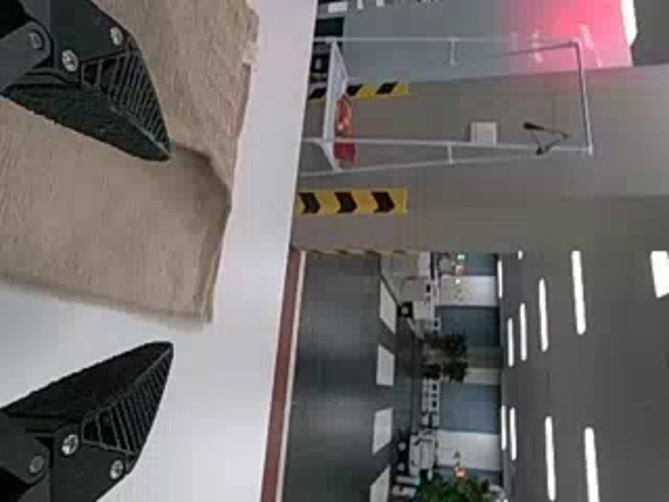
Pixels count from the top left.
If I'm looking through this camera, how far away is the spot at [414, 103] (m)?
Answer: Estimated at 2.318 m.
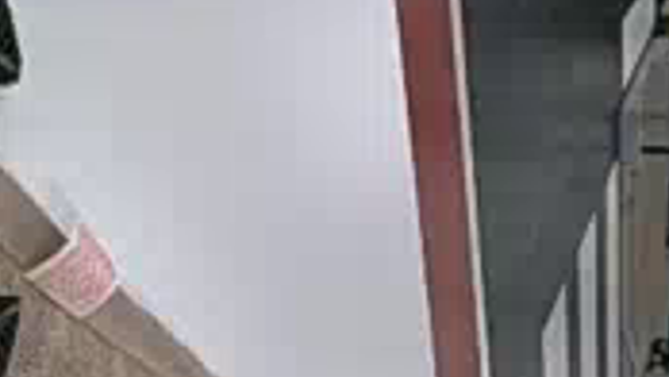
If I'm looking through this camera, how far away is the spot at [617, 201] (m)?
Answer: Estimated at 6.277 m.
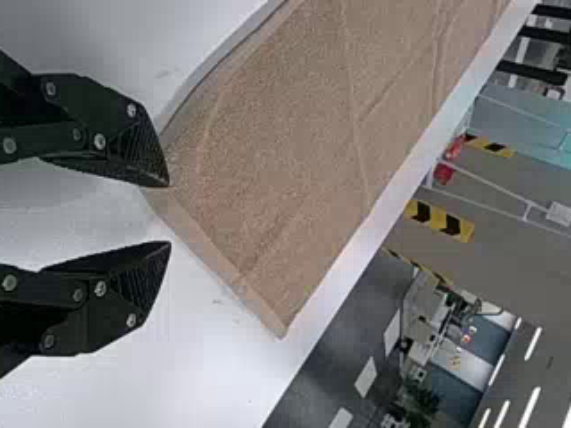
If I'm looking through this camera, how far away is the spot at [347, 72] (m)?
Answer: Estimated at 0.353 m.
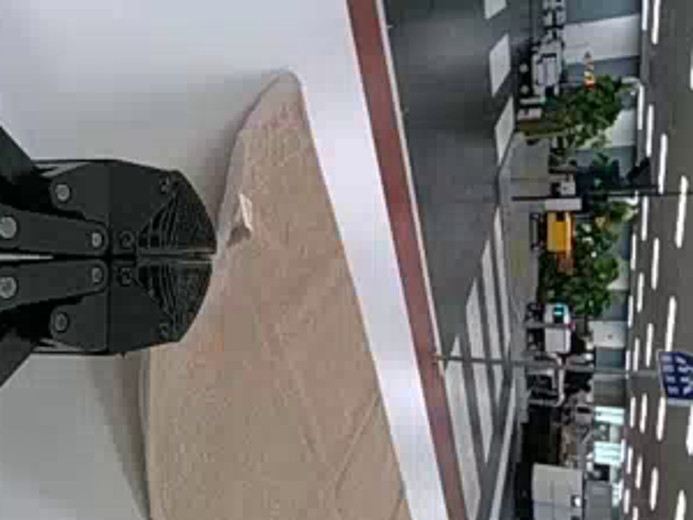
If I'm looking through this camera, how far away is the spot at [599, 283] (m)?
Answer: Estimated at 10.087 m.
